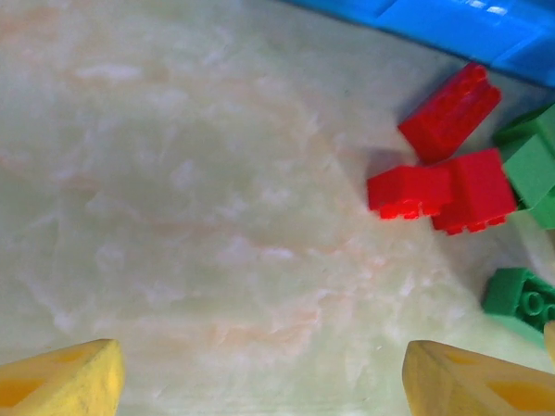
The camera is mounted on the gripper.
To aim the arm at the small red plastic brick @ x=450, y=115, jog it 0.111 m right and 0.023 m up.
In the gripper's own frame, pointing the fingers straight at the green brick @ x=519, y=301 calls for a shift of 0.151 m right and 0.072 m down.
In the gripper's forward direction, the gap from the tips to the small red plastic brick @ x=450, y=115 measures 0.153 m.
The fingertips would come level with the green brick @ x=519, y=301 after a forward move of 0.097 m.
